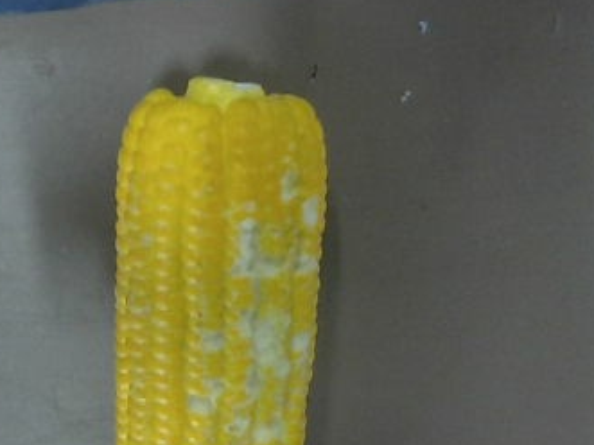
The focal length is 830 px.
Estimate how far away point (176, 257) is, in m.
0.194
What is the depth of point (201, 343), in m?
0.194
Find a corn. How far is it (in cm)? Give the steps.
Location: (219, 194)
Opposite edges: (117, 357), (311, 357)
Span in pixels = 311 - 117 = 194 px
Physical span: about 4.8 cm
Depth = focal length * physical span / span in pixels = 830 * 4.8 / 194 = 20.5 cm
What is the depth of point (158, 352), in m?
0.199
